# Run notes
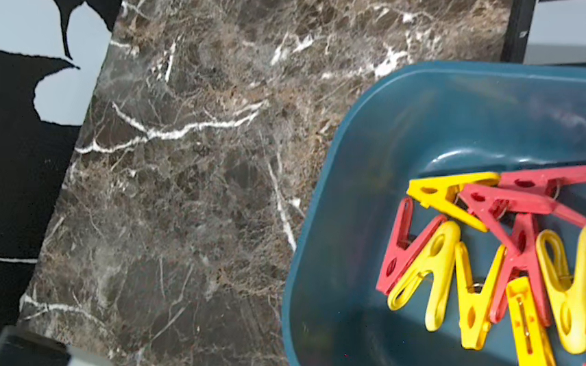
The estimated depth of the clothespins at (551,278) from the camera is 202 mm.
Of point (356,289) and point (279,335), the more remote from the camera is point (279,335).
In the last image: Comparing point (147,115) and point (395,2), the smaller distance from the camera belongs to point (395,2).
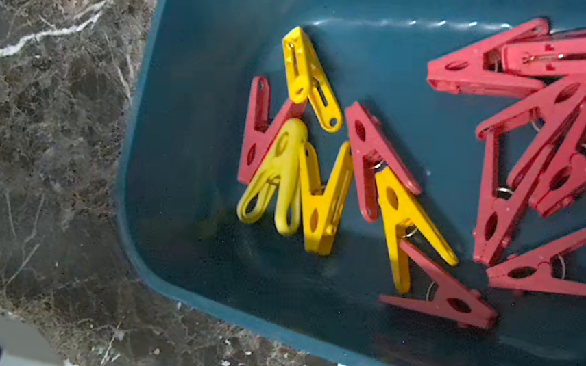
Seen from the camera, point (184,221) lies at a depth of 256 mm.
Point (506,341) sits 175 mm from the camera.
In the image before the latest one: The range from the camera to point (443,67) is 223 mm.
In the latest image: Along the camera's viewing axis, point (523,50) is 194 mm out.
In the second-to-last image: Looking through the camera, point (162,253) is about 450 mm away.
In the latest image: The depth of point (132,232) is 235 mm.
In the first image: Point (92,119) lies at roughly 607 mm from the camera.
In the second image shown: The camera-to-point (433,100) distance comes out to 229 mm.
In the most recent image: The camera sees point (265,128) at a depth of 280 mm.
